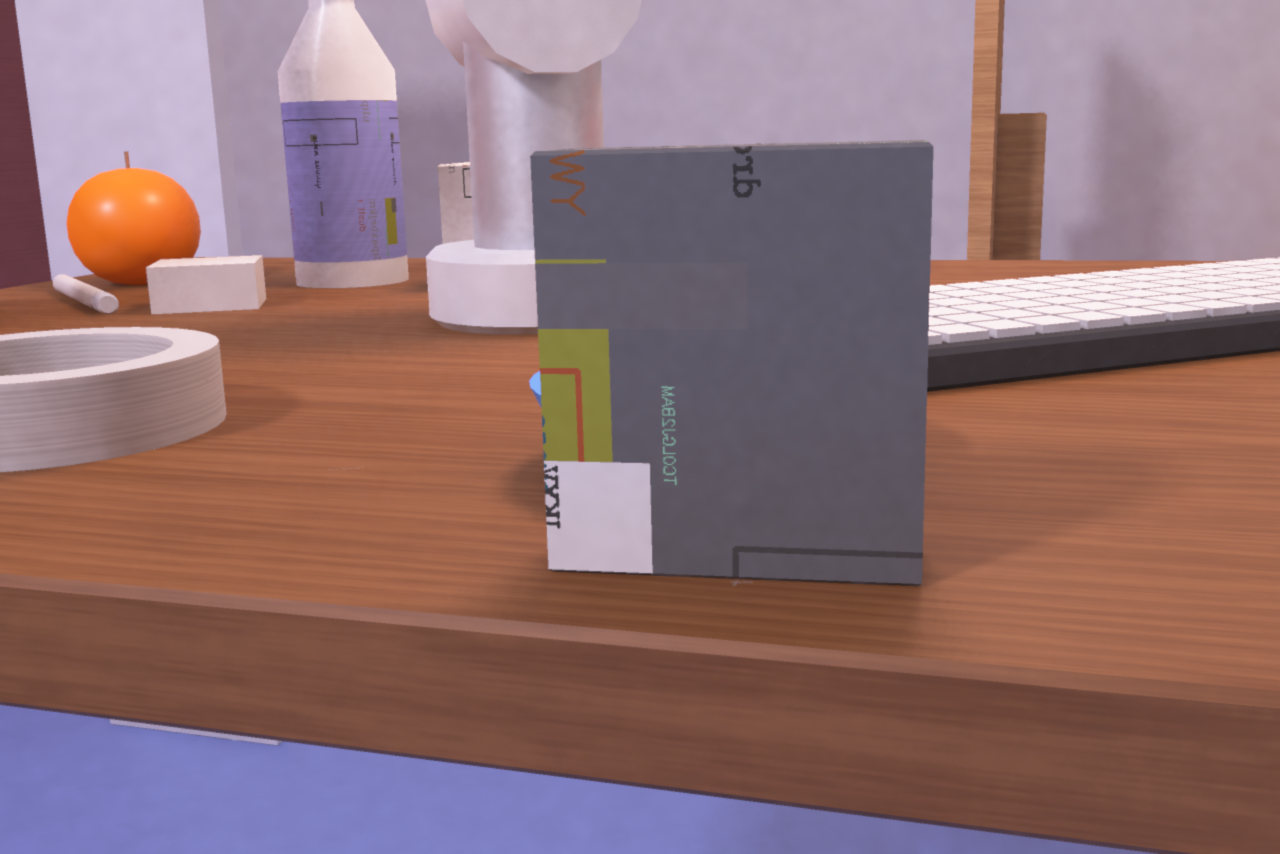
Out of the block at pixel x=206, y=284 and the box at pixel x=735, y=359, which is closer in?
box
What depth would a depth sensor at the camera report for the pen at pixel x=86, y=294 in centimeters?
67.1
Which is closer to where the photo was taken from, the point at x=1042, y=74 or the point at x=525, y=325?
point at x=525, y=325
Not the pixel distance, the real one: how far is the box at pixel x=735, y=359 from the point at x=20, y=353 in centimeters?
28.7
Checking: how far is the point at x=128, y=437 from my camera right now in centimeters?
35.6
